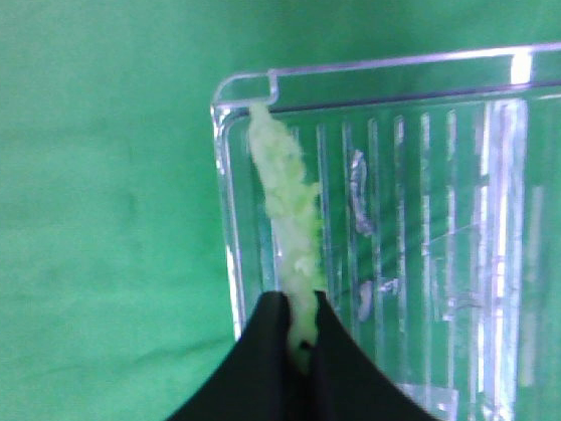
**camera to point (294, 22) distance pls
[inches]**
Roughly 7.7 inches from the viewpoint.

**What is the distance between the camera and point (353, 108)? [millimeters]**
Approximately 205 millimeters.

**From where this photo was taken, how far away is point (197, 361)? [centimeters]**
Depth: 23.6 centimeters.

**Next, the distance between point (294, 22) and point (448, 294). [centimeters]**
It comes to 13.9 centimeters.

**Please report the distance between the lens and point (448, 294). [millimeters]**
Looks like 231 millimeters.

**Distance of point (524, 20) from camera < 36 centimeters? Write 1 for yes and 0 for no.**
1

